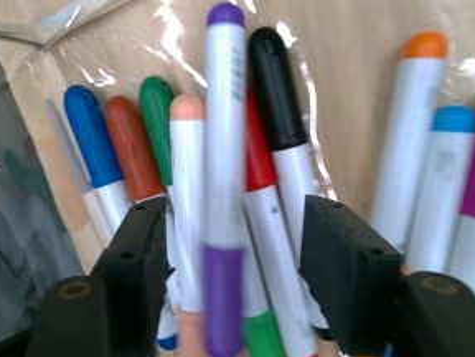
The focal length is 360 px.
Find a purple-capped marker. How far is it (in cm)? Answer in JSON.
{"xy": [225, 218], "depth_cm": 13.2}
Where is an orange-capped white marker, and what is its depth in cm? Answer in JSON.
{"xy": [423, 58], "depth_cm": 12.6}
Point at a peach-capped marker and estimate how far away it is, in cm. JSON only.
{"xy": [187, 136], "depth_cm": 14.2}
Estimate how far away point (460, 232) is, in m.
0.136
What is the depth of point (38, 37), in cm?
16.8
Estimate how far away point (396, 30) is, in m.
0.137
